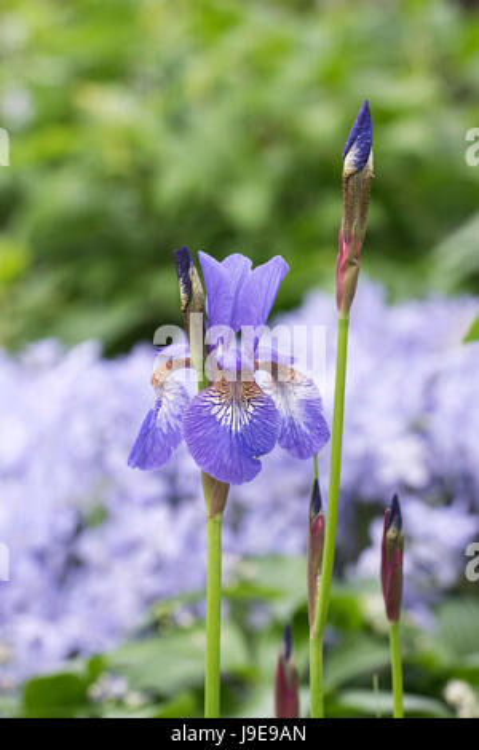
Quick sanity check: the bud sheath at (353, 208) more than 20 centimeters out from the camera?
Options: No | Yes
Yes
Quick sanity check: the green flower stem at (329, 519) more than 77 centimeters out from the camera?
Options: Yes | No
No
Quick sanity check: the point at (222, 457) more than 20 centimeters out from the camera?
Options: Yes | No
Yes
